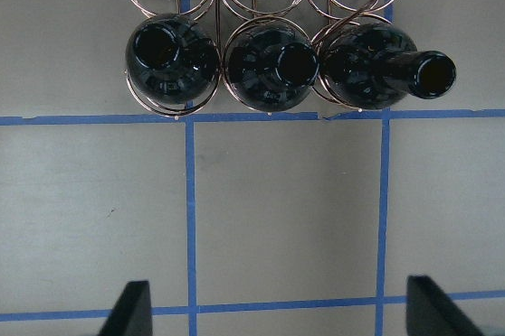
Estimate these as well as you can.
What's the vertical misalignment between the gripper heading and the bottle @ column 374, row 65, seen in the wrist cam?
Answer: Up by 9.5 cm
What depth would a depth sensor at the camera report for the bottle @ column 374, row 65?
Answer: 32.1 cm
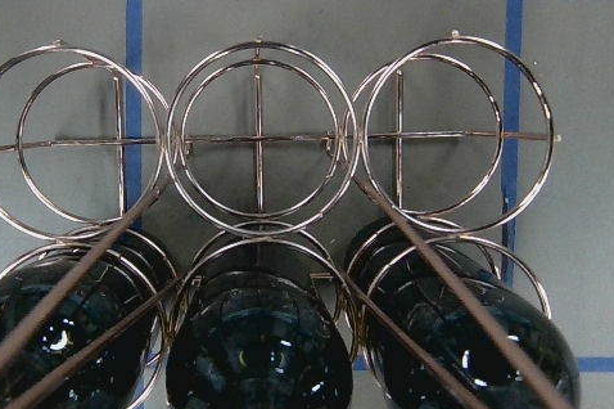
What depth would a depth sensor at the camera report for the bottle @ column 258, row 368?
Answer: 20.0 cm
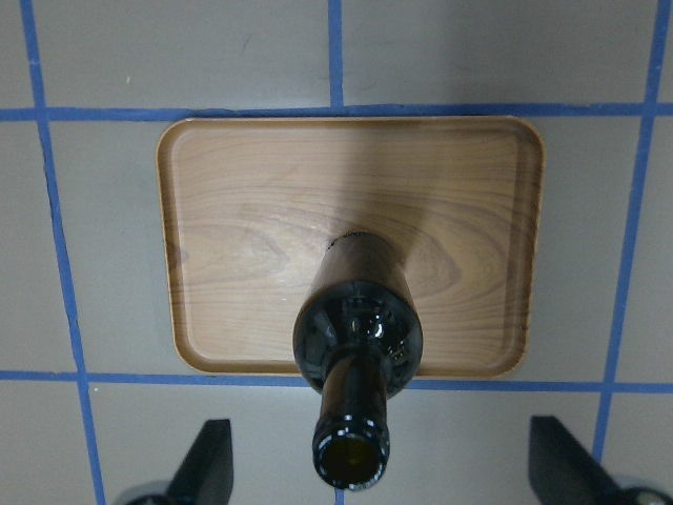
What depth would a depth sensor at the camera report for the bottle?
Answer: 24.1 cm
